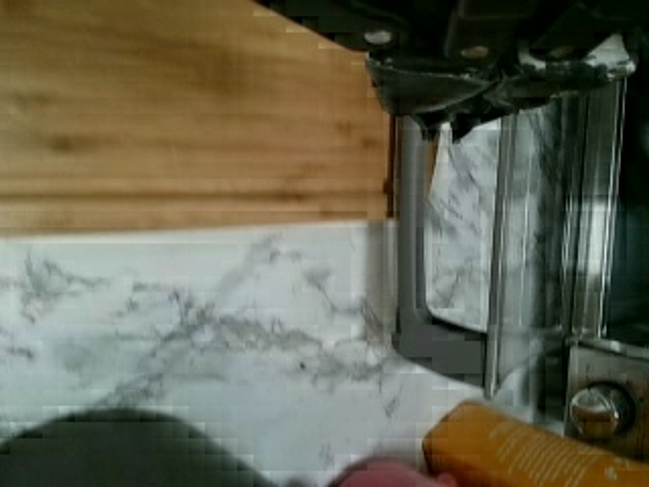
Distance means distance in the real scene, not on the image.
Determine the distance from the spot at x=301, y=283 to the spot at x=228, y=291.

Somewhere around 45 mm.

I need the actual distance from the spot at x=307, y=100 to the spot at x=82, y=305, not the on-screen one.

143 mm

Depth of the spot at x=607, y=153 from the viewer?

It's about 449 mm away.

What's the distance from my viewpoint to the spot at x=82, y=305?

Somewhere near 271 mm.

how far is it the spot at x=607, y=153 to the spot at x=544, y=246

86 mm or so.

Tell me how far into the scene the spot at x=307, y=100 sits, measured from the camera.

Roughly 312 mm from the viewpoint.

Is the spot at x=228, y=291 in front of the spot at x=544, y=246, as seen from the camera?

yes

Report the depth value at the spot at x=153, y=390.

Close to 296 mm.

